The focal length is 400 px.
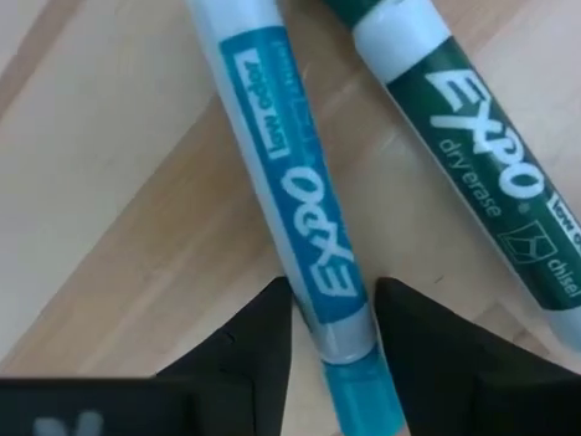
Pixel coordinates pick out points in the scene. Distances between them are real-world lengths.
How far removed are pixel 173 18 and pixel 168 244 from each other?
0.052 m

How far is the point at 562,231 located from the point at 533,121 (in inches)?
1.00

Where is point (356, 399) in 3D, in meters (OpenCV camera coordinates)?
(0.016, 0.043, 0.094)

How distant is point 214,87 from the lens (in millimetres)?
91

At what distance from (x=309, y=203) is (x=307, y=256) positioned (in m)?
0.011

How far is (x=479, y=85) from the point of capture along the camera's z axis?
77 millimetres

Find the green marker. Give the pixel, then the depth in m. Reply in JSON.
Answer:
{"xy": [494, 169], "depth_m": 0.079}

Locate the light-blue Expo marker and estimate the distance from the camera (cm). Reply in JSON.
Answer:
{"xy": [288, 181], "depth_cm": 8.2}

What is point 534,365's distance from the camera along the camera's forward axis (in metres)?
0.060

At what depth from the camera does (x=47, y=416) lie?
3.7cm

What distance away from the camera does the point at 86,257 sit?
10.5 cm

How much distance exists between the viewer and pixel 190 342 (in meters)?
0.109

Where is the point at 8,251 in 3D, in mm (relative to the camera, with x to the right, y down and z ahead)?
(-74, 9, 106)

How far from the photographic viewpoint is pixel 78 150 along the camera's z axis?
0.098 metres

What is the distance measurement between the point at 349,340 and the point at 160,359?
55 millimetres

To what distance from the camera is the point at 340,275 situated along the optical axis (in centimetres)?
8.7
